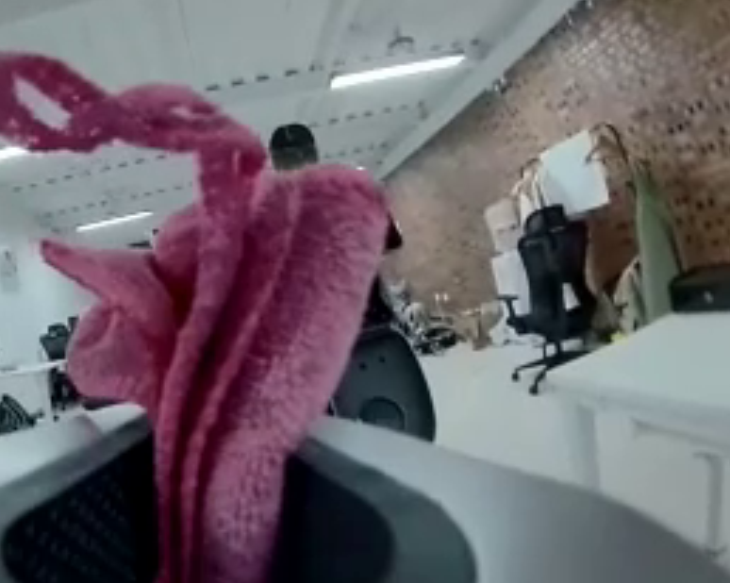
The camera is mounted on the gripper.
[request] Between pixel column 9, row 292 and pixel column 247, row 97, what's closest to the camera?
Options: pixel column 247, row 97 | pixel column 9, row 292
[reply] pixel column 247, row 97
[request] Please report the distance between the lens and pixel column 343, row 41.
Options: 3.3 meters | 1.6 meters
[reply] 3.3 meters
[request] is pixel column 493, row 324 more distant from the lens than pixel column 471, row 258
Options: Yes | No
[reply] No
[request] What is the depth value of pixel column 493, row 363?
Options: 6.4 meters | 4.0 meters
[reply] 4.0 meters
